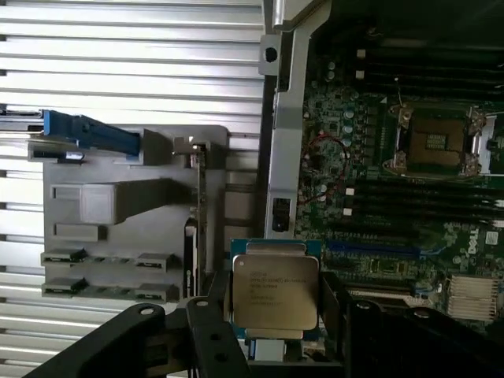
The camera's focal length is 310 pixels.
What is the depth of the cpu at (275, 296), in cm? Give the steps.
Actual size ~ 4.2 cm
Endpoints: (275, 337), (276, 240)
Size in the image = sqrt((276 - 275)**2 + (337 - 240)**2) = 97 px
Distance = focal length * actual size / size in the image = 310 * 4.2 / 97 = 13.4 cm
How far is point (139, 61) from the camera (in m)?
0.35
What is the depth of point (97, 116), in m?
0.35
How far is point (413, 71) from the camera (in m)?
0.32
